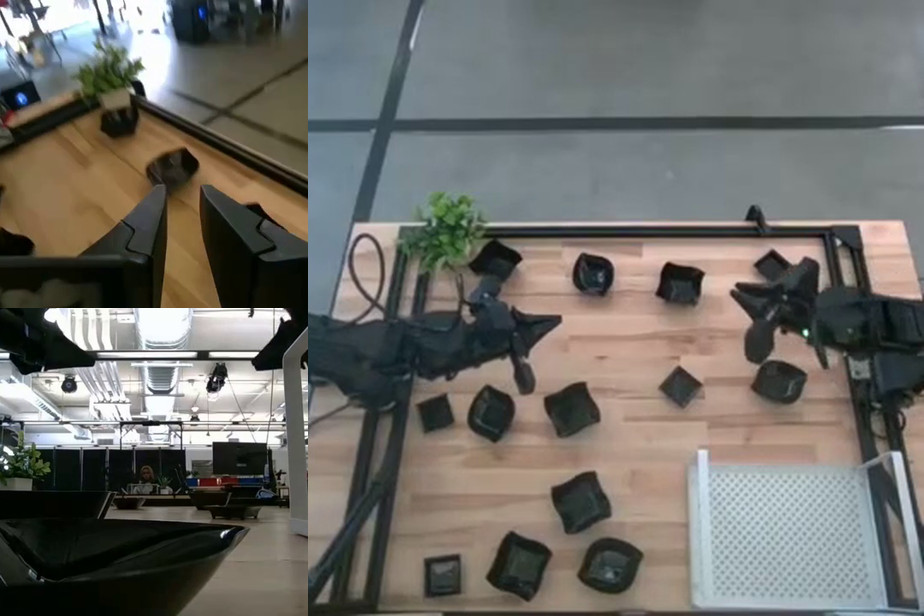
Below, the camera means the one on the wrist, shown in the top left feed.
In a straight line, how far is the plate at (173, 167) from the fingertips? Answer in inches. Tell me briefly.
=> That's about 14.3 in.
